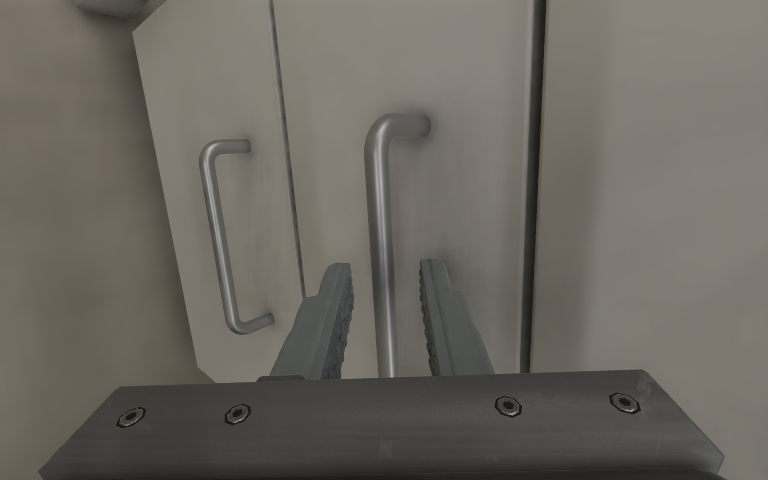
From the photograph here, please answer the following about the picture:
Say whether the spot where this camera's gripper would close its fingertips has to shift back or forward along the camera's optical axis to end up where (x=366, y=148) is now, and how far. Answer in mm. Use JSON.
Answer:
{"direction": "back", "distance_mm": 23}

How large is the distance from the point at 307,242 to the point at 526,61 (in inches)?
6.59

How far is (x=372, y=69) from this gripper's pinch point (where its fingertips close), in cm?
10.3

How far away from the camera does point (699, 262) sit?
0.11 m

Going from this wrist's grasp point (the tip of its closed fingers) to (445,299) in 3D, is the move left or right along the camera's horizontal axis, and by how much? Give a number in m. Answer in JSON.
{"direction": "right", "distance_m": 0.020}

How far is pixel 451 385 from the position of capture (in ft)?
0.23

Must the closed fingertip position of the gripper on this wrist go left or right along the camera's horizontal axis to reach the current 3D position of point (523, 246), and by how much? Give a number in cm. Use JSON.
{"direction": "right", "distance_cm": 5.5}

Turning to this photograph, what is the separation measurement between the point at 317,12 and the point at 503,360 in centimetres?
20.0

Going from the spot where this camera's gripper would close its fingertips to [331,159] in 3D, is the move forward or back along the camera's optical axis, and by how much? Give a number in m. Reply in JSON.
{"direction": "forward", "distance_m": 0.046}

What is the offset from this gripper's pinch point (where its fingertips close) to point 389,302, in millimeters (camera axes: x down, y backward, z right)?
(8, 10, 1)

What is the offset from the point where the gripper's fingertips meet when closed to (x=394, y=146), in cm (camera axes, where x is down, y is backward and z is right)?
(-6.4, -1.4, 0.4)

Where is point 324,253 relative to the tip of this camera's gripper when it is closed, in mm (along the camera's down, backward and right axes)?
(-9, -70, -40)

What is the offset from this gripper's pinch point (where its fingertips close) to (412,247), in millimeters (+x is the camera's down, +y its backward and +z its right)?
(-14, -20, 14)

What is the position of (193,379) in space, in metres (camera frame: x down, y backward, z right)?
(0.201, -0.516, -0.275)

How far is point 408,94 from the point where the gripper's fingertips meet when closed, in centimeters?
8.6

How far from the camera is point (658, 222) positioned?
11.3 centimetres

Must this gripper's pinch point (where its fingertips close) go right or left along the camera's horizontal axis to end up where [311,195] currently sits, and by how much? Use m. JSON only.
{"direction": "left", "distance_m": 0.047}

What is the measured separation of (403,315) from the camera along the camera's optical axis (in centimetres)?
19.7

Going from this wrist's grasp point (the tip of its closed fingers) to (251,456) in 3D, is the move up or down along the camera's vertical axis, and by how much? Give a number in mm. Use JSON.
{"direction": "down", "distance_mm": 18}

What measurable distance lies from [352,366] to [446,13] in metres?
0.20
